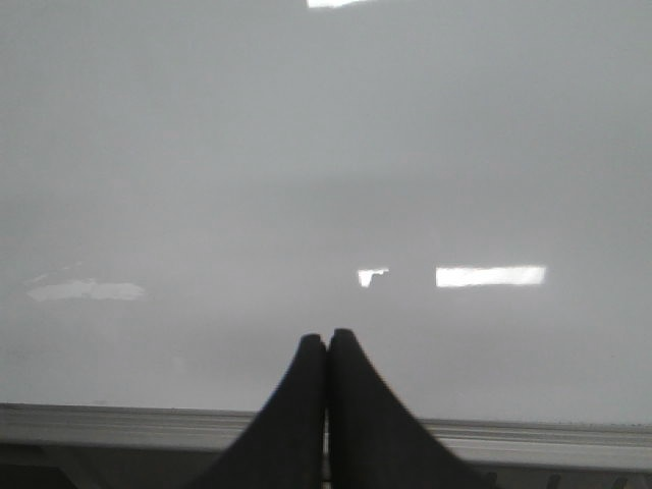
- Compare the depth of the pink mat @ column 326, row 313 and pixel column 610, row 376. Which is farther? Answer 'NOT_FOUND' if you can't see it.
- NOT_FOUND
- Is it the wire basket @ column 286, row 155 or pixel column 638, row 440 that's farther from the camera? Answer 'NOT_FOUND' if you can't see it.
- NOT_FOUND
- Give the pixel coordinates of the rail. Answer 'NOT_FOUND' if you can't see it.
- column 123, row 422
